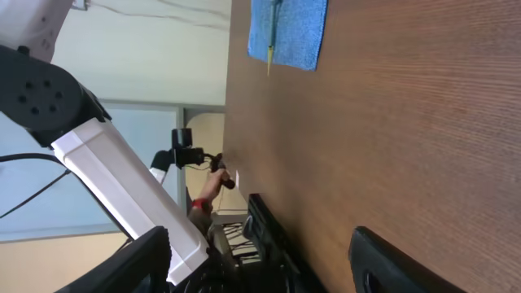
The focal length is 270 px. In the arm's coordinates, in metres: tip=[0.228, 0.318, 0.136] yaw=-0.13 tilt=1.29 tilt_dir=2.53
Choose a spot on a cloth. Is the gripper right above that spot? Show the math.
Cloth: pixel (293, 33)
Where the gripper would land: (520, 207)
Offset right in the picture ≈ -0.276 m
Offset up in the picture ≈ 0.194 m
Picture right, in the arm's axes = (cos(yaw), sin(yaw)) = (cos(-0.13), sin(-0.13)) = (0.992, -0.130)
Picture up, in the arm's axes = (-sin(yaw), cos(yaw)) = (0.130, 0.992)
Move = offset right · picture right + offset up · picture up = -0.276 · (0.992, -0.130) + 0.194 · (0.130, 0.992) = (-0.249, 0.228) m
Target = tip + move = (0.228, 0.318) + (-0.249, 0.228) = (-0.021, 0.546) m
Distance to move = √((-0.249)² + 0.228²) = 0.338 m
Lined up (within 0.02 m)? 0.338 ≥ 0.02, so no
